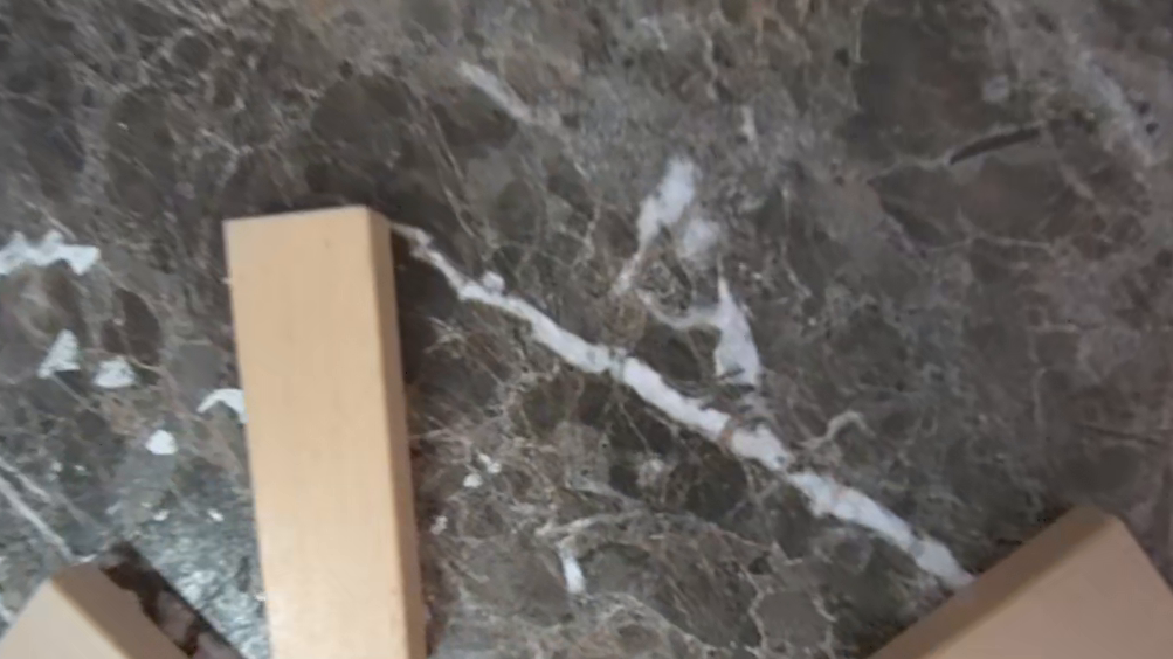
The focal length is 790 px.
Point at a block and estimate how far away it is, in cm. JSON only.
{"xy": [310, 263], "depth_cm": 15.2}
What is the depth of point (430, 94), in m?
0.160
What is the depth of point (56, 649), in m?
0.165
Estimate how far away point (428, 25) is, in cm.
15.9
